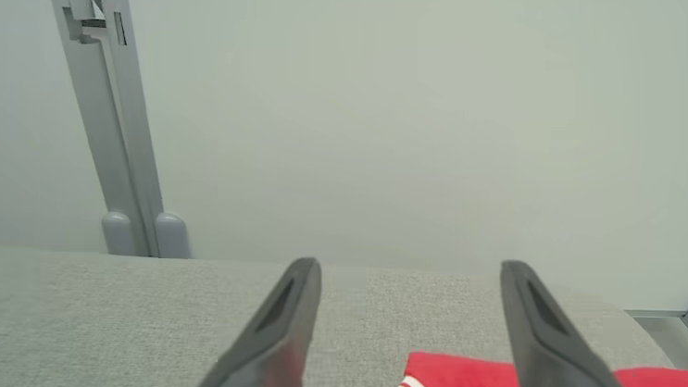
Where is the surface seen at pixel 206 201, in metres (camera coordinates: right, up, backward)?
(-0.195, -0.012, -0.678)

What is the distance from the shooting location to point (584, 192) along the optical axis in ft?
2.208

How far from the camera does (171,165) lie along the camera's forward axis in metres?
0.651

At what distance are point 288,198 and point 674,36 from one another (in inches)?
22.13

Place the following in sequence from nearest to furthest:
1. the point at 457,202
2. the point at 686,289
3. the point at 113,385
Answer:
the point at 113,385, the point at 457,202, the point at 686,289

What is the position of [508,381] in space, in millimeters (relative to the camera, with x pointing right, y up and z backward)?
(84, -96, -219)

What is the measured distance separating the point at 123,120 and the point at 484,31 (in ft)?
1.536

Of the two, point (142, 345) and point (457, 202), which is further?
point (457, 202)

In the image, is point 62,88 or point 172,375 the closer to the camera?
point 172,375

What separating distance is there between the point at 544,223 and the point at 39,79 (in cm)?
71.2

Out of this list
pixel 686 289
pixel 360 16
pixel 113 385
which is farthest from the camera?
pixel 686 289

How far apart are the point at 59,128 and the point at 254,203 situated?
10.05 inches

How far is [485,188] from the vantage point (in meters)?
0.668

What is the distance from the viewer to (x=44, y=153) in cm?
63.6

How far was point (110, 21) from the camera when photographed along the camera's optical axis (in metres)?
0.564

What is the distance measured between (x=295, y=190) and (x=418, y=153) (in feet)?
0.596

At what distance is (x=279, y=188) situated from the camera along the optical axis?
0.668 metres

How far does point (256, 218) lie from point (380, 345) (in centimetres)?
41.3

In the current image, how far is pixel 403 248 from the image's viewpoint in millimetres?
718

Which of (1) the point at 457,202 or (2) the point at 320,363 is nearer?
(2) the point at 320,363

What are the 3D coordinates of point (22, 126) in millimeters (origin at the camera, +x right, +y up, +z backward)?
(-401, 83, -618)

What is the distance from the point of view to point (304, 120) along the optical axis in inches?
24.41

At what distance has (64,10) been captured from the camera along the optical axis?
0.557 metres
